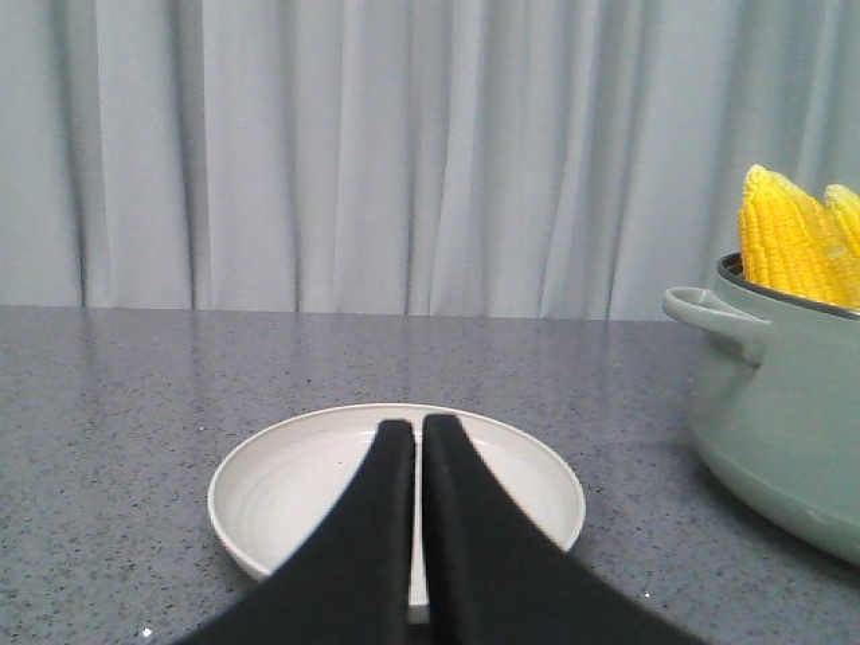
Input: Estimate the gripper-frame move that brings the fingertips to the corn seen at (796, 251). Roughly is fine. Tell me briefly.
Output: It's 225 mm right, 50 mm down and 269 mm forward.
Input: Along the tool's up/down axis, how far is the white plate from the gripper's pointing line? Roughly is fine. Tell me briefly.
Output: You need 171 mm down.
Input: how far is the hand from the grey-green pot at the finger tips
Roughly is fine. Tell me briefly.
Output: Around 287 mm to the grey-green pot.
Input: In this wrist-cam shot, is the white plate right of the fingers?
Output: No
